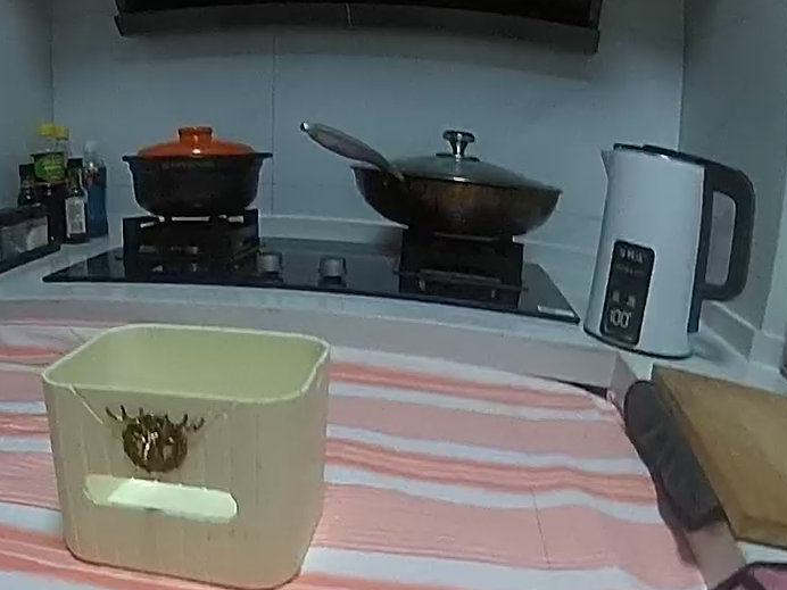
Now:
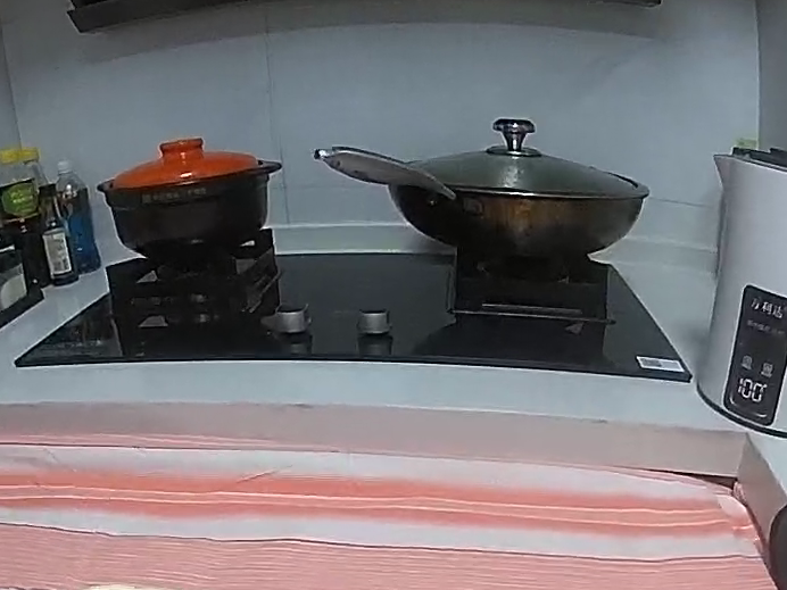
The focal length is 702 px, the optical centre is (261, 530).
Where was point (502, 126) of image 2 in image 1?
[449, 136]
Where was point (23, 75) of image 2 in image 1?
[63, 67]
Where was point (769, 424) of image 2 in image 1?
[635, 345]
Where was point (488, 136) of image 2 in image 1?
[438, 145]
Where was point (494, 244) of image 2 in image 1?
[433, 221]
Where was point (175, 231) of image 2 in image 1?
[183, 195]
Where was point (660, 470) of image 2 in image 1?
[547, 377]
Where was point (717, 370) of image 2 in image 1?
[595, 307]
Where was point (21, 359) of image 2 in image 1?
[46, 277]
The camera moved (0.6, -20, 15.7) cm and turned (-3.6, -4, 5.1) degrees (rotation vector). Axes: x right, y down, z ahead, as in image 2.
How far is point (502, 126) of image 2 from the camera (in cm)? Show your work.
Match in image 1: (449, 136)
Lens distortion: too large to triangulate
Depth by eye ~ 68.7 cm
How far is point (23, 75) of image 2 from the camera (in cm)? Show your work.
Match in image 1: (63, 67)
Lens distortion: too large to triangulate
Depth by eye ~ 100.8 cm
